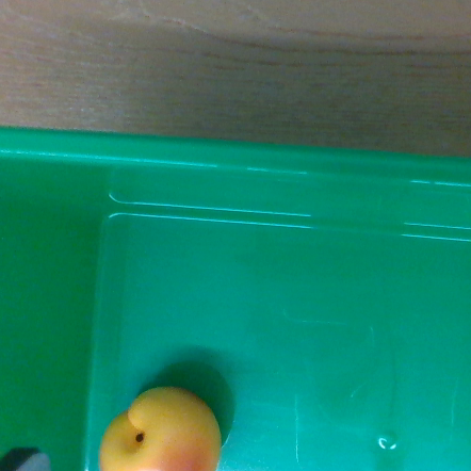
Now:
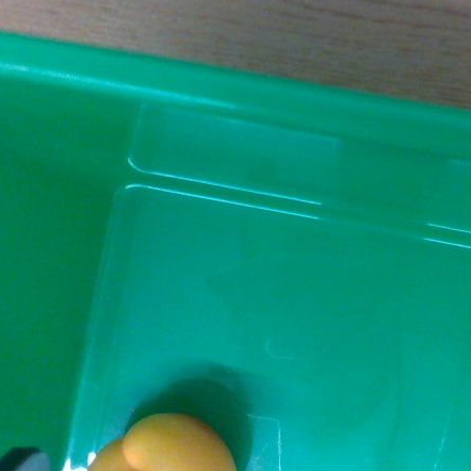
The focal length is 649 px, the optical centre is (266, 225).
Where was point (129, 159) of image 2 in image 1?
[110, 195]
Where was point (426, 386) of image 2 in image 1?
[360, 344]
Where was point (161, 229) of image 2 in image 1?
[141, 246]
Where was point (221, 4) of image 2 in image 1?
[168, 65]
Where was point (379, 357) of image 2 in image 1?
[322, 326]
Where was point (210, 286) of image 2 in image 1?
[184, 285]
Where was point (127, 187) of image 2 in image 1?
[111, 215]
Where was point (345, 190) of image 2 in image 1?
[272, 202]
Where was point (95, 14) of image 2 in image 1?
[70, 83]
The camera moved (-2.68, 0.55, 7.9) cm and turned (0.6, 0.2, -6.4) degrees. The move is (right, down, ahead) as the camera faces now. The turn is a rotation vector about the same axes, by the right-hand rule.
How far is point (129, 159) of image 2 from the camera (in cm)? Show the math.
In image 1: (110, 195)
Lens distortion: small
With the camera's turn undone = (110, 195) rotated by (-0.6, -0.2, 6.4) degrees = (112, 184)
Parallax in y = 184 - 159 = 25 px
Pixels from centre = 184 - 225 = -41 px
Depth = (focal length * move down - pixels from centre * move ahead) / parallax = (649 * 0.55 - (-41) * 7.9) / 25 = (356.95 - (-323.9)) / 25 = 680.85 / 25 = 27.2 cm
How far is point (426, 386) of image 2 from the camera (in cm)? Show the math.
In image 1: (360, 344)
Lens distortion: small
With the camera's turn undone = (360, 344) rotated by (-0.6, -0.2, 6.4) degrees = (344, 361)
Parallax in x = 344 - 426 = -82 px
Pixels from centre = 344 - 266 = 78 px
Depth = (focal length * move right - pixels from centre * move ahead) / parallax = (649 * (-2.68) - 78 * 7.9) / (-82) = (-1739.32 - 616.2) / (-82) = -2355.52 / (-82) = 28.7 cm
